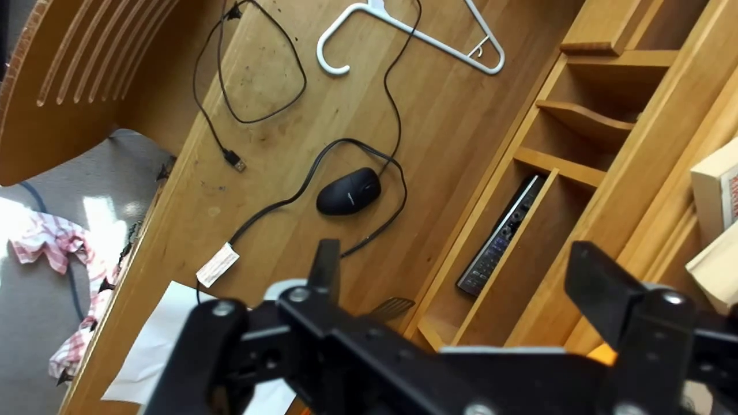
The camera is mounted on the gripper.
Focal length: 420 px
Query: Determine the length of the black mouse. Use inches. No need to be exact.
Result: 4 inches.
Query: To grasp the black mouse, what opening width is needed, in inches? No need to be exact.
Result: 2 inches.
